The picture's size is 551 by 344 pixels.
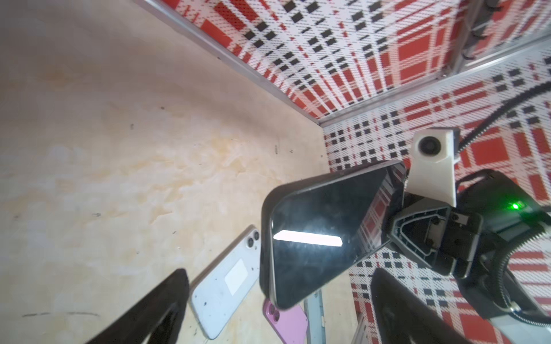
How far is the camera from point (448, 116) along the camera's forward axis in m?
0.639

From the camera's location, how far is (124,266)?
7.55 inches

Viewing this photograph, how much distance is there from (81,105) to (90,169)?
0.061 meters

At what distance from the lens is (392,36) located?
0.469 metres

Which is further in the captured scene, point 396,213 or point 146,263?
point 146,263

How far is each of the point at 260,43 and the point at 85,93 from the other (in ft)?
1.171

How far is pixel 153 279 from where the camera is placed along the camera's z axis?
0.209m

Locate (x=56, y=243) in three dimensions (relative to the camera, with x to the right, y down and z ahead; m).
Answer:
(-0.184, 0.057, 0.159)

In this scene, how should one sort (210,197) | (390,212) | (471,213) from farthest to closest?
(210,197), (471,213), (390,212)

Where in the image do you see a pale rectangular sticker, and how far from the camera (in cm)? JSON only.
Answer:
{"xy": [237, 277], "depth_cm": 29.3}

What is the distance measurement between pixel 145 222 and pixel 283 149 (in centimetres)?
34.6

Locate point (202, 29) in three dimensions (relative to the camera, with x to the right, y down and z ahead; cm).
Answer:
(-15.3, -26.1, 38.4)

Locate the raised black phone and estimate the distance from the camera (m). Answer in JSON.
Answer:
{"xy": [316, 238], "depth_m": 0.125}

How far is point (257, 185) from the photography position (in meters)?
0.387

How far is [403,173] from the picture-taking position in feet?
0.582

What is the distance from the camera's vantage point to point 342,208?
13.5 cm

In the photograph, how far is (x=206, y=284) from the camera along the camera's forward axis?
0.252 m

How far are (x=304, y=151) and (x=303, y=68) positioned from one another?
0.734 ft

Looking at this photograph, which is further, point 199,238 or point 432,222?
point 199,238
